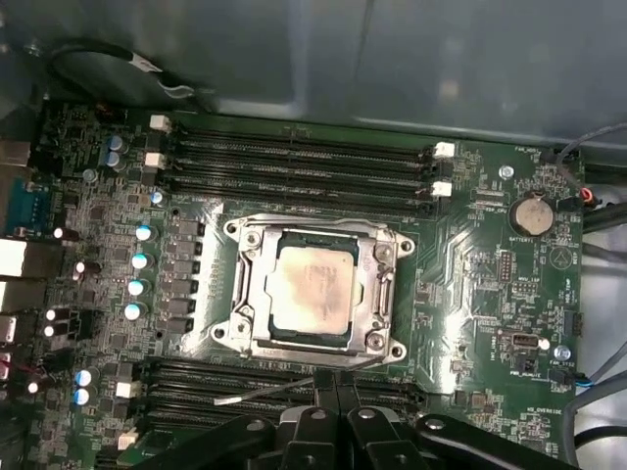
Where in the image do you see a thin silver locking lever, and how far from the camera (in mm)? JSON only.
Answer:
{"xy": [229, 399], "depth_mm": 196}

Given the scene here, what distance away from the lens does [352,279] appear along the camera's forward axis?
0.657ft

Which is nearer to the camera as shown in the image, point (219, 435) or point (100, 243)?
point (219, 435)

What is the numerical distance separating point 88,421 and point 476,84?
0.815ft

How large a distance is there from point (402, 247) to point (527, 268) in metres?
0.069

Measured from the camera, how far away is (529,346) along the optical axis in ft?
0.669

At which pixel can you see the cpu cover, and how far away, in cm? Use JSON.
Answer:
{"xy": [377, 294], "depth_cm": 20.1}

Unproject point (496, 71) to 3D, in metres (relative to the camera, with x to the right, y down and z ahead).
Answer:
(0.072, -0.065, 0.150)

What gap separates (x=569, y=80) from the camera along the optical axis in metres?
0.150

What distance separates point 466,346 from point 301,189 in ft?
0.398

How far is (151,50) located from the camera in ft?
0.546

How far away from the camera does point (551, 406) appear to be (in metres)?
0.202

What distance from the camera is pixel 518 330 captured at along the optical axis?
205 mm

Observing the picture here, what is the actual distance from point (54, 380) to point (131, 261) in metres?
0.073

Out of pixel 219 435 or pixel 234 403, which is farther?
pixel 234 403

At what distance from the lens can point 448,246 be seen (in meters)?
0.209

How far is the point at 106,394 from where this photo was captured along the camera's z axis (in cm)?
20.2

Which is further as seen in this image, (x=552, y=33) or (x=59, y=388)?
(x=59, y=388)

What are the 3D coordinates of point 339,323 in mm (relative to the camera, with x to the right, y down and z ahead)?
(14, 43, 198)

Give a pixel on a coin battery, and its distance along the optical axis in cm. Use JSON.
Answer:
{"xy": [533, 213], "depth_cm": 20.5}
